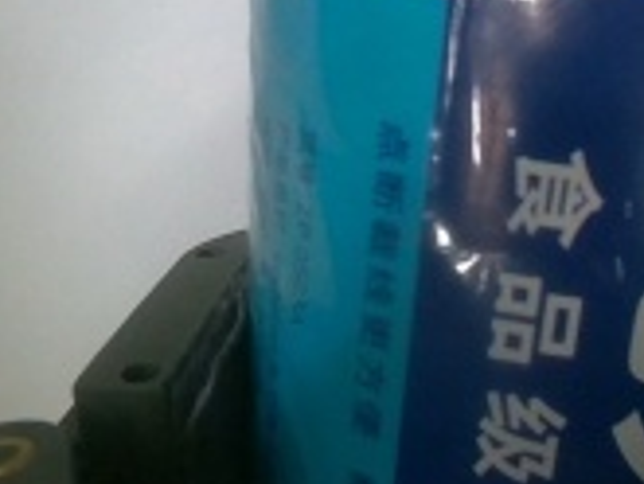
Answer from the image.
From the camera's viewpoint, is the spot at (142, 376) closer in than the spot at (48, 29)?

Yep

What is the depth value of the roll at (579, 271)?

5.4 cm, roughly.

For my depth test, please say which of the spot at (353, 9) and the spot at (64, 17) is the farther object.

The spot at (64, 17).

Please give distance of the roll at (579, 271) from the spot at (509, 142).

Roughly 1.0 cm in a straight line.

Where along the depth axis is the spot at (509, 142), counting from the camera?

It's about 5.5 cm away.

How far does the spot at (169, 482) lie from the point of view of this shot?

Roughly 7.3 cm from the viewpoint.

